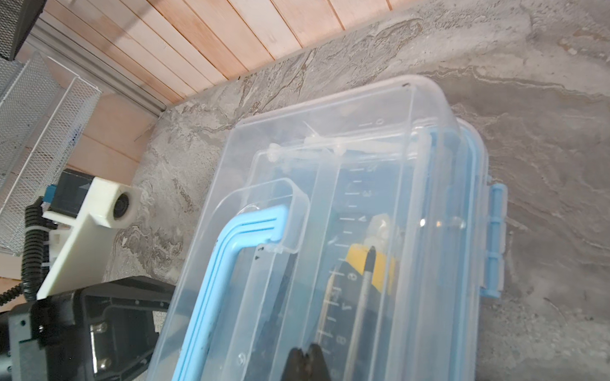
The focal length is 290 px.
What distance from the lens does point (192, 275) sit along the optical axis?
16.5 cm

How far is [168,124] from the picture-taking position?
0.651m

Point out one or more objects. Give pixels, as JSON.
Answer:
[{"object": "screwdriver", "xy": [361, 312]}, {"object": "yellow-black knife", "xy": [356, 256]}]

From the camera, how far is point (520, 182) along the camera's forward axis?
0.640 ft

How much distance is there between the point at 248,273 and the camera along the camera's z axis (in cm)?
14.9

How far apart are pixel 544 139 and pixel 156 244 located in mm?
509

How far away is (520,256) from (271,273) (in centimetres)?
15.7

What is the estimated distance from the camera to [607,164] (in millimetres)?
172

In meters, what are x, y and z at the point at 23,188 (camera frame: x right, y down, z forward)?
(-0.508, -0.004, 0.508)

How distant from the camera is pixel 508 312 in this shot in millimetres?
171

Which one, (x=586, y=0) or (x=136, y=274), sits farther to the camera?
(x=136, y=274)

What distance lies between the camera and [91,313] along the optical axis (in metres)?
0.177

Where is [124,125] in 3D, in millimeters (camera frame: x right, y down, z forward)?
(-457, -152, 721)

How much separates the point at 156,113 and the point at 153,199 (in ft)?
1.025

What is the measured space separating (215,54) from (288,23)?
0.582 ft

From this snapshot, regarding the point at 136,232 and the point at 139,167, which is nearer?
the point at 136,232

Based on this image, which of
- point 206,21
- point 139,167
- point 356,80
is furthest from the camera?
point 139,167

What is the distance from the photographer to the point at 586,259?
16.1cm
